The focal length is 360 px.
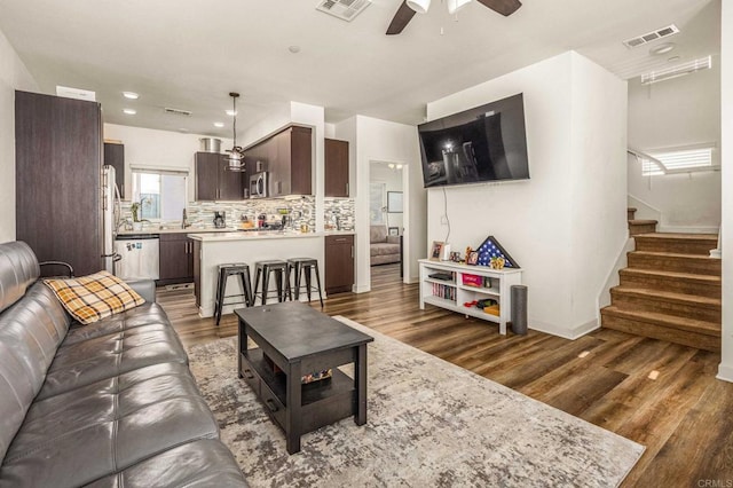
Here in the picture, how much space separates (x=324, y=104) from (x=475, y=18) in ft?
9.15

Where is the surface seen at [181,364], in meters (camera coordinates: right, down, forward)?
(-0.96, 0.63, 1.85)

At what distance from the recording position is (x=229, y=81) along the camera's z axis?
14.3 ft

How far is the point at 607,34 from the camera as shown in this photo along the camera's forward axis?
3.21 metres

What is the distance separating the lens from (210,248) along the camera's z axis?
170 inches

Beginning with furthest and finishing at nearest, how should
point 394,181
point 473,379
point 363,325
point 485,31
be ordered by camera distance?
point 394,181 → point 363,325 → point 485,31 → point 473,379

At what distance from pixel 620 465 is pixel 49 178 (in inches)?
180

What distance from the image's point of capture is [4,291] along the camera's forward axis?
5.78 feet

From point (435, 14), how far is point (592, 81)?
202 cm

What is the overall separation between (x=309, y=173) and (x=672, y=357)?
15.2 ft

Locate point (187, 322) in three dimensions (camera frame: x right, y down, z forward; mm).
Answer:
(-2064, 903, 4098)

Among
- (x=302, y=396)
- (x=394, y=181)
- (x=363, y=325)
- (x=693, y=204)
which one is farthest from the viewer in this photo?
(x=394, y=181)

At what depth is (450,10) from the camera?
7.09 ft

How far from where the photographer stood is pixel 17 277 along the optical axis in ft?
6.59

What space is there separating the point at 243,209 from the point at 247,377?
565 centimetres

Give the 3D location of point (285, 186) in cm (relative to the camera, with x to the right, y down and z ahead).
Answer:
(-120, -86, 530)

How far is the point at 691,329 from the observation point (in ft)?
10.8

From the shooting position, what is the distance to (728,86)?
104 inches

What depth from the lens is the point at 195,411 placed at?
52.9 inches

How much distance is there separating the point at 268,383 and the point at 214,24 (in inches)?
116

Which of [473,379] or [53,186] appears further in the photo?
[53,186]

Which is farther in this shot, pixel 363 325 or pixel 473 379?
pixel 363 325
